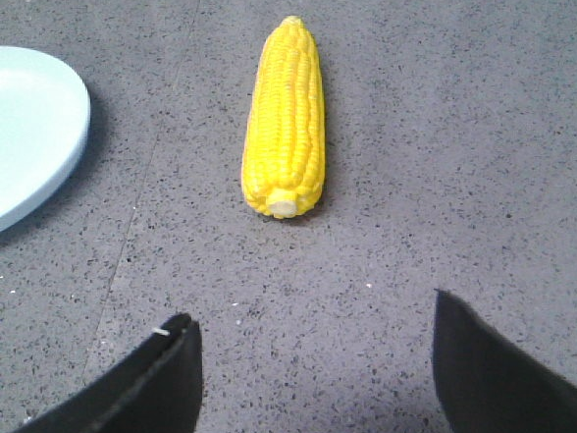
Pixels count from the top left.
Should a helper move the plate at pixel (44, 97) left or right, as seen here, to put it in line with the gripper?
right
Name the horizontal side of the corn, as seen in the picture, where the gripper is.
right
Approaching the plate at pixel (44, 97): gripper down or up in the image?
up
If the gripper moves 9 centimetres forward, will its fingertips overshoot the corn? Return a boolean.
false
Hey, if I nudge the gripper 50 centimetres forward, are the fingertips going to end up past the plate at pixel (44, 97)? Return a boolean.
true
